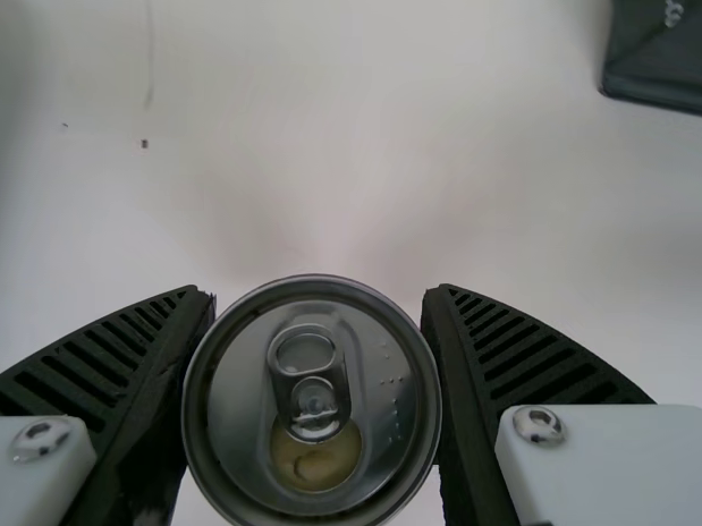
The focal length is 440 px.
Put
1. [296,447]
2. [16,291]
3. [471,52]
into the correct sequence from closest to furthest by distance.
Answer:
1. [296,447]
2. [16,291]
3. [471,52]

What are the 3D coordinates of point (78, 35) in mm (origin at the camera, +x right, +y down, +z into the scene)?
(-205, -172, 328)

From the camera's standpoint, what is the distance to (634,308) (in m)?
0.361

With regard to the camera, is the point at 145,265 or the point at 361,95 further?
the point at 361,95

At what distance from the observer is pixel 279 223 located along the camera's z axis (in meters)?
0.334

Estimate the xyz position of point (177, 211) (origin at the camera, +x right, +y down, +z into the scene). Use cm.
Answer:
(-12.9, -3.8, 32.7)

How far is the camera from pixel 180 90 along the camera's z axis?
333mm

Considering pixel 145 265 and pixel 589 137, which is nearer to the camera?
pixel 145 265

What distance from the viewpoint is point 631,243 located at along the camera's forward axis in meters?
0.365

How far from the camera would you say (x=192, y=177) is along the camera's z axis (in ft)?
1.081

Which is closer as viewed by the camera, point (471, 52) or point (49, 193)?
point (49, 193)

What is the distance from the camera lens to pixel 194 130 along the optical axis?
0.332m

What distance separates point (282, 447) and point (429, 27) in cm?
36.0

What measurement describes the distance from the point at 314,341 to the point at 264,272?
0.781 feet

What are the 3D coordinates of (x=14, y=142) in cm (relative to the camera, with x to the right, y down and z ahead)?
(-24.6, -8.8, 31.7)

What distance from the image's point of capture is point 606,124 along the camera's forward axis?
370 mm

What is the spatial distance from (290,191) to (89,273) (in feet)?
0.518

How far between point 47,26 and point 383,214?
11.41 inches

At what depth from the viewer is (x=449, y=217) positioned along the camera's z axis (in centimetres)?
34.9

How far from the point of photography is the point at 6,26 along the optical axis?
323 mm

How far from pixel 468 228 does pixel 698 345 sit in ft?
0.714

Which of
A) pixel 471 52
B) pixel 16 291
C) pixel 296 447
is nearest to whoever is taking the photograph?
pixel 296 447

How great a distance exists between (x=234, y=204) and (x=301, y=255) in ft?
0.207
